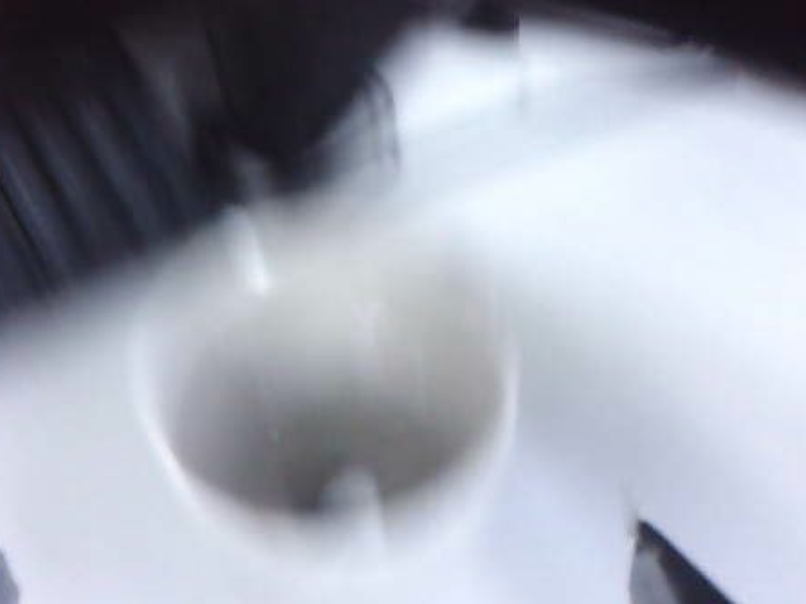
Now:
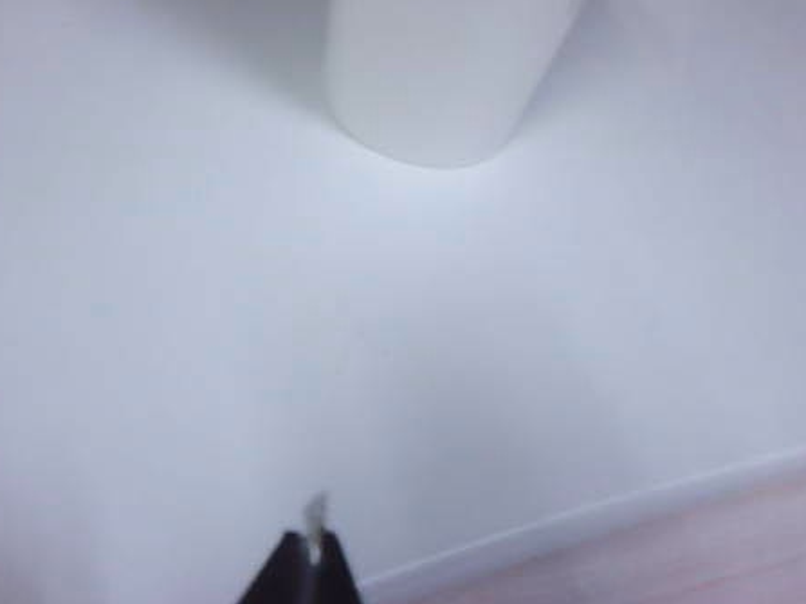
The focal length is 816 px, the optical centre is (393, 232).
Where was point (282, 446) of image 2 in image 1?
out of view
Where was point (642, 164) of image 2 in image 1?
[584, 563]
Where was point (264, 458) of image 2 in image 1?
out of view
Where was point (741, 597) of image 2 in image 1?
out of view
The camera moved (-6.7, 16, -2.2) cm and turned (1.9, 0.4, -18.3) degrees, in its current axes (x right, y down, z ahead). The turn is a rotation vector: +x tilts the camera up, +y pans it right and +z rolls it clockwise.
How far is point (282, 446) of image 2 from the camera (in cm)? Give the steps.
Same point in image 1: out of view, so can't triangulate
Estimated depth ≈ 18.1 cm
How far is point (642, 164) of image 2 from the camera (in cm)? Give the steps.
Same point in image 1: (584, 563)
Lens distortion: small
Corrected for the turn = (584, 563) rotated by (-1.9, -0.4, 18.3) degrees = (462, 637)
Parallax in y = 637 - 164 = 473 px
Pixels from centre = 637 - 232 = 405 px
Depth = (focal length · move down - pixels from centre · move ahead) / parallax = (816 · 16 - 405 · (-2.2)) / 473 = (13056 - (-891)) / 473 = 13947 / 473 = 29.5 cm
